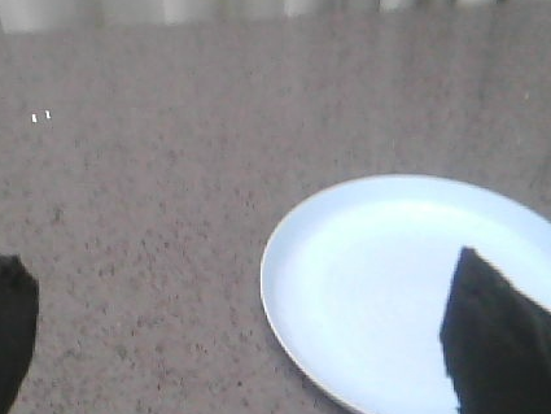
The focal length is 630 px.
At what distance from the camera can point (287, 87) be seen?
556 mm

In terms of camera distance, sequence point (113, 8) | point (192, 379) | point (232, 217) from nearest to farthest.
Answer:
point (192, 379)
point (232, 217)
point (113, 8)

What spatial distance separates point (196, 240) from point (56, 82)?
257mm

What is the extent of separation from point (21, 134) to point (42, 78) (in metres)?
0.094

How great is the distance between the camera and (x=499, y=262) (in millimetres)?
389

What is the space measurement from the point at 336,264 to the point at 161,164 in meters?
0.159

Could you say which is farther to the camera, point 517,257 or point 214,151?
point 214,151

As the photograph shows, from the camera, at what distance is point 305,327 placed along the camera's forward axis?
35.8cm

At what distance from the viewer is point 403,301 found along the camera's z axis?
373 millimetres

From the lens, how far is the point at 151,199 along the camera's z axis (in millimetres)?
441

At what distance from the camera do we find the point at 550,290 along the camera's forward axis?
1.201 feet

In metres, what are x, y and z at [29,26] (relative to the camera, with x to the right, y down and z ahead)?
(-0.263, -0.192, 0.659)

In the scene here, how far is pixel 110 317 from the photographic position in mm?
363

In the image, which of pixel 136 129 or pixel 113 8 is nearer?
pixel 136 129

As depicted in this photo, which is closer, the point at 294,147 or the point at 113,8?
the point at 294,147

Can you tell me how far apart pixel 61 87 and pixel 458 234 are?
36.5cm

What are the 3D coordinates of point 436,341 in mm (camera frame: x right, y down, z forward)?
(85, 71, 351)

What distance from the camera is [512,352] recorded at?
0.088 meters

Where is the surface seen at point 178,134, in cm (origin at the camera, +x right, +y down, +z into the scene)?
(-7.8, -5.8, 50.2)

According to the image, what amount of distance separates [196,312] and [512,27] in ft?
1.509

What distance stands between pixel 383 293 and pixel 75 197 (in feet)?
0.722

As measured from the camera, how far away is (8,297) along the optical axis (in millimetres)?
93

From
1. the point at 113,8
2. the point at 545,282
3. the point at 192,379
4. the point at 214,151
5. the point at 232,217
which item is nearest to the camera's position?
the point at 192,379
